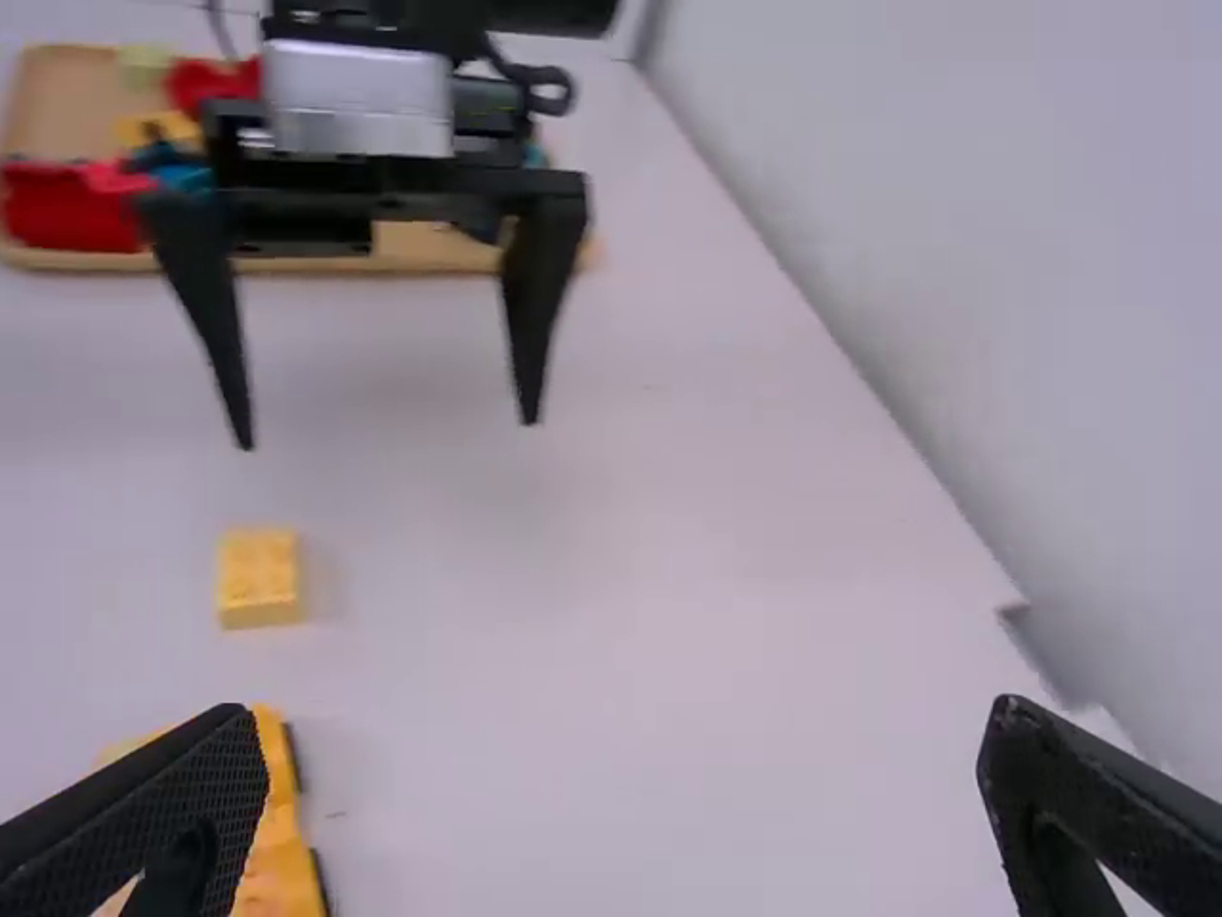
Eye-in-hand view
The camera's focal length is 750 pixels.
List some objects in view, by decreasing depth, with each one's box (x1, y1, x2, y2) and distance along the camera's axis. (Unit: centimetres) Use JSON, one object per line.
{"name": "yellow block", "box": [118, 44, 176, 90], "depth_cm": 54.5}
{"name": "wooden tray", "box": [0, 44, 500, 273], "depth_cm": 52.3}
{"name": "yellow block", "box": [115, 109, 202, 151], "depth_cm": 50.5}
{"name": "red block", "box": [0, 160, 155, 252], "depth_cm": 41.6}
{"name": "yellow block", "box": [218, 529, 304, 629], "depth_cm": 31.5}

